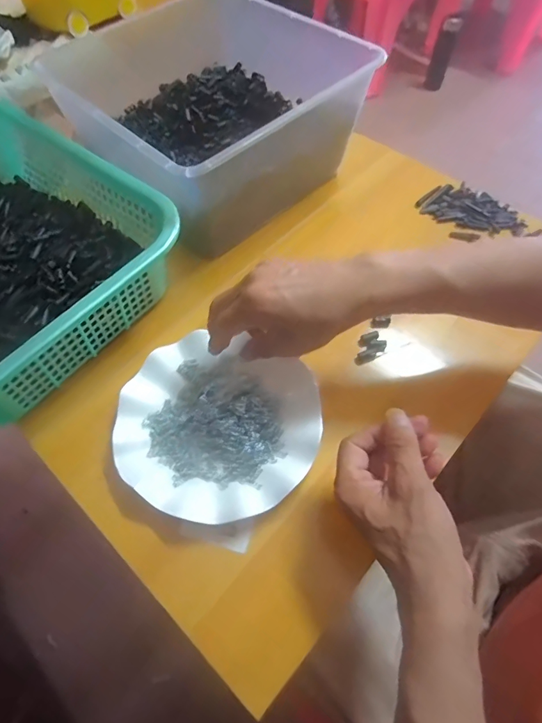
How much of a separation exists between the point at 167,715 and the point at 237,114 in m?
0.955

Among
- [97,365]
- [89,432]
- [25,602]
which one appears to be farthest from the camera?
[25,602]

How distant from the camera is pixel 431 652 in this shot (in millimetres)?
250

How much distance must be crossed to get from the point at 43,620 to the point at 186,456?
60.6 cm

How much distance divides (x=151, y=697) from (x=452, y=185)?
0.931 m

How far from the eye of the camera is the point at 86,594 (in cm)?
81.3

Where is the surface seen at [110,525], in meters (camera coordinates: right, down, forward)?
(-0.137, 0.140, 0.362)

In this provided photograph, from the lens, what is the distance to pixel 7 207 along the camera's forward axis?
545mm

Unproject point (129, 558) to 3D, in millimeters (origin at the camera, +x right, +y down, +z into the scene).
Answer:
(-116, 161, 348)

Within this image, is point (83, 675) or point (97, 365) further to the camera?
point (83, 675)

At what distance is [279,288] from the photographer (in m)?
0.331

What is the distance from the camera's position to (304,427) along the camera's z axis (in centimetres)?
39.0

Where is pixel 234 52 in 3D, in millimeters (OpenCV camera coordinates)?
(-53, -446, 622)

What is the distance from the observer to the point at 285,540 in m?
0.365

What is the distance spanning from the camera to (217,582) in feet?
1.096

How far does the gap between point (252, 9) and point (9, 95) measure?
0.449 metres

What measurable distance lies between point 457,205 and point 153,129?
0.410 metres

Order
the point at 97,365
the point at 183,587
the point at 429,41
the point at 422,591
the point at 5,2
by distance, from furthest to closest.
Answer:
the point at 429,41 → the point at 5,2 → the point at 97,365 → the point at 183,587 → the point at 422,591

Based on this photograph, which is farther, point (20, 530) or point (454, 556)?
point (20, 530)

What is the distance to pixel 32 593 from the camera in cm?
76.7

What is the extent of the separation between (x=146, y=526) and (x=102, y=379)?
0.168 meters

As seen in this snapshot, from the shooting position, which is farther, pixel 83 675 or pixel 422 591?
pixel 83 675

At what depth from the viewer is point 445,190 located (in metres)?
0.565
